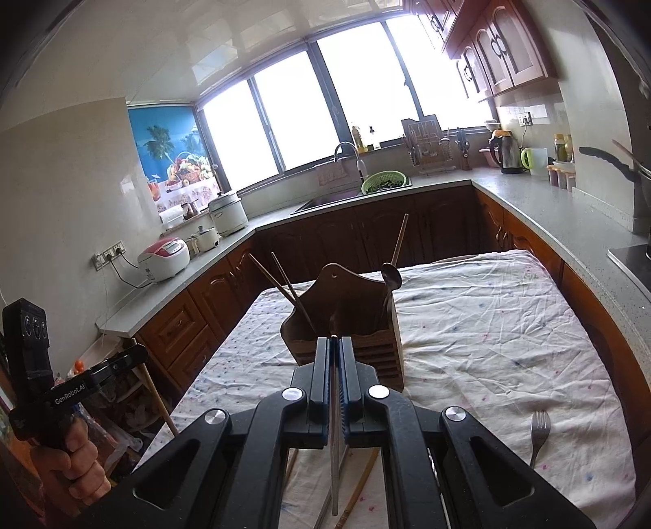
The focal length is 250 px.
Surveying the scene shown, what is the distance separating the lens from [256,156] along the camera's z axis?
85.07 inches

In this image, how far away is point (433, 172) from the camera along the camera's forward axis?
1.51 m

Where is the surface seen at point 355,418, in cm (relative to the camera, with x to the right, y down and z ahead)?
(0.8, 4.4, 7.0)

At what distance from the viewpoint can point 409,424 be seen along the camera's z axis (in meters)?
0.06

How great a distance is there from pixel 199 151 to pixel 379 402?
2703mm

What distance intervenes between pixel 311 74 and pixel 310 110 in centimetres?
36.0

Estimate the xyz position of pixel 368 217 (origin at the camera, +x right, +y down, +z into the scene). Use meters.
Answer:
(0.218, -0.363, 1.430)

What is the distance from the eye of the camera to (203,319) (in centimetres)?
119.1

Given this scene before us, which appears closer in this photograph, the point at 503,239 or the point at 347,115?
the point at 503,239

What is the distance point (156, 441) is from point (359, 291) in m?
0.49

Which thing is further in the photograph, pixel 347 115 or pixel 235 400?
pixel 347 115

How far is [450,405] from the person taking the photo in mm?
286

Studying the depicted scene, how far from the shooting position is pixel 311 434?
0.215 feet

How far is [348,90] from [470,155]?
1.13 metres

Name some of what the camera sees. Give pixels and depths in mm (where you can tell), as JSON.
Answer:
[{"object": "wooden utensil holder", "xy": [349, 301], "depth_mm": 344}, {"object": "flowered cloth", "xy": [488, 333], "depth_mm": 354}, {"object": "fork", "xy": [539, 431]}, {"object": "thin metal stick", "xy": [334, 455]}]

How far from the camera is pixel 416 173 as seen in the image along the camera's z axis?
65.60 inches

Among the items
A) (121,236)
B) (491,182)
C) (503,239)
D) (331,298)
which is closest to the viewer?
(331,298)

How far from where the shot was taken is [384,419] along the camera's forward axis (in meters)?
0.07
